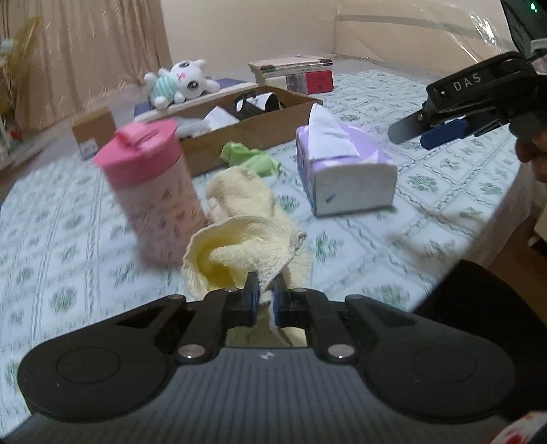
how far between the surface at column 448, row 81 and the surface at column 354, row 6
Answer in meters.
approx 1.905 m
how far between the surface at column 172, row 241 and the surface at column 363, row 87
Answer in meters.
approx 0.805 m
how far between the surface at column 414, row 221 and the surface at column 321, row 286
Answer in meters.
approx 0.147 m
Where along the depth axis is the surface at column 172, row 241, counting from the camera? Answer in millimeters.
Approximately 251 mm.
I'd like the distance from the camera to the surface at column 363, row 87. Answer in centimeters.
I'd say 74.8 cm.
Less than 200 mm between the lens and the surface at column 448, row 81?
Yes.
